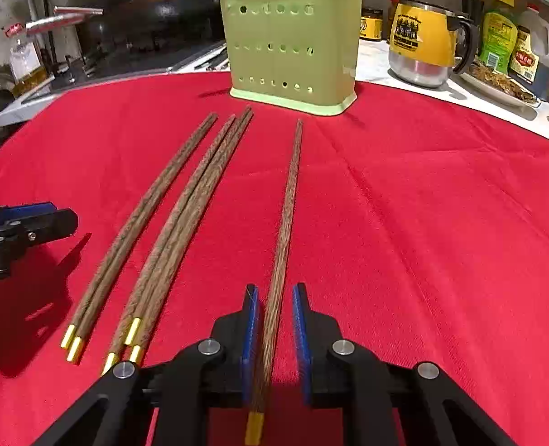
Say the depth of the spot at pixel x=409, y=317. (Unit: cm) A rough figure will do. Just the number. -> 13
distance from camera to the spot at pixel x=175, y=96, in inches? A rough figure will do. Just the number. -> 13
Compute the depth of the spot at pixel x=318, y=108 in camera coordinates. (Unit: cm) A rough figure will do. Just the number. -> 26
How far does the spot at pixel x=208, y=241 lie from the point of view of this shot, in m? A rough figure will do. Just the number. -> 0.17
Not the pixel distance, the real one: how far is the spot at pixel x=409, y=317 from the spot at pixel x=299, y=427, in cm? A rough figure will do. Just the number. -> 8
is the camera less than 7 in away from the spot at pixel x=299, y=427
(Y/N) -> Y.
